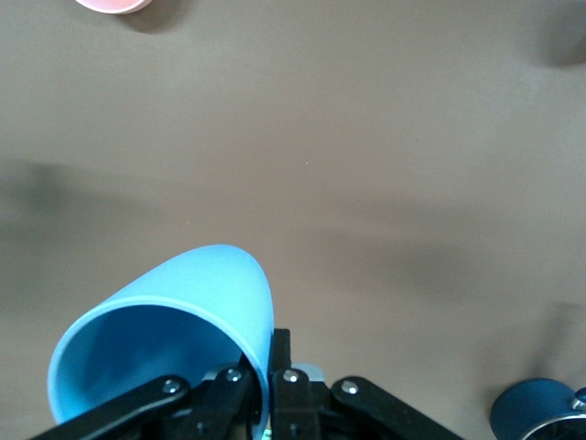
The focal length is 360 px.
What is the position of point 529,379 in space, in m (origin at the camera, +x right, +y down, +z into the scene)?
(0.410, 0.277, 0.614)

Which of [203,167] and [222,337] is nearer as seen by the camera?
[222,337]

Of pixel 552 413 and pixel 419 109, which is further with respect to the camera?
pixel 552 413

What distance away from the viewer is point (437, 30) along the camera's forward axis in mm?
457

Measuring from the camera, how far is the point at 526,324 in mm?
583

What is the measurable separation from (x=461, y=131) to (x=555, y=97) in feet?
0.424

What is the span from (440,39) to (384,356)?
19.47 inches

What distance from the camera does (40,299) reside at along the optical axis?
59.1 cm

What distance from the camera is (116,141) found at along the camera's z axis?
20.06 inches

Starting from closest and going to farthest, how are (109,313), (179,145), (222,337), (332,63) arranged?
1. (109,313)
2. (222,337)
3. (332,63)
4. (179,145)

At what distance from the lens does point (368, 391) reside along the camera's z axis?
0.107 m

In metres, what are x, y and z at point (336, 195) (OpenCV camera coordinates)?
(0.061, -0.038, 0.525)

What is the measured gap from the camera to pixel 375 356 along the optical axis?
0.610 metres

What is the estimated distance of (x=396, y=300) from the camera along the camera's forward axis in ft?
1.889

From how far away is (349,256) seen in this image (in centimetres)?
55.4

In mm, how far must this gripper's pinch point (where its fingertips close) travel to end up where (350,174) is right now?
385

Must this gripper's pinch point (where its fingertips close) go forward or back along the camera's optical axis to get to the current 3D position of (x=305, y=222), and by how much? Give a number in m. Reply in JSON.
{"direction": "forward", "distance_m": 0.375}

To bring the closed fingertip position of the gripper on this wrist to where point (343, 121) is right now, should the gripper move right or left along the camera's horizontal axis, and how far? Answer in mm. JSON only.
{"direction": "right", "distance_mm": 78}

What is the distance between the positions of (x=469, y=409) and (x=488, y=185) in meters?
0.415

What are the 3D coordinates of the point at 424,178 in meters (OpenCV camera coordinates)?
(0.188, -0.063, 0.515)

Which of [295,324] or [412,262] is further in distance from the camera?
[295,324]

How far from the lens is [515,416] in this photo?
0.577 metres

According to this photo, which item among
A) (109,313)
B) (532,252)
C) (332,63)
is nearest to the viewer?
(109,313)

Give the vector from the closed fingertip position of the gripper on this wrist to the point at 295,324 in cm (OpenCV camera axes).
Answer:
(1.1, 11.2, 43.0)

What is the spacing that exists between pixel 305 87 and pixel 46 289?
531mm

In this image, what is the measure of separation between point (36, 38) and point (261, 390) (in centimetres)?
57.2

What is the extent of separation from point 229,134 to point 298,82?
120 millimetres
